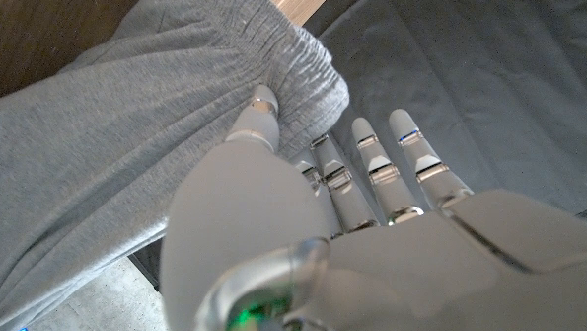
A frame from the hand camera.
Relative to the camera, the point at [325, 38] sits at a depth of 60.2 cm.
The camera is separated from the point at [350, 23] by 58.5 cm.
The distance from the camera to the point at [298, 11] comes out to 54.0 cm.
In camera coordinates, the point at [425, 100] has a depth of 56.9 cm.
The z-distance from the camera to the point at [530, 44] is 51.1 cm.
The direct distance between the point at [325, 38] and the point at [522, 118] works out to 53.3 cm.
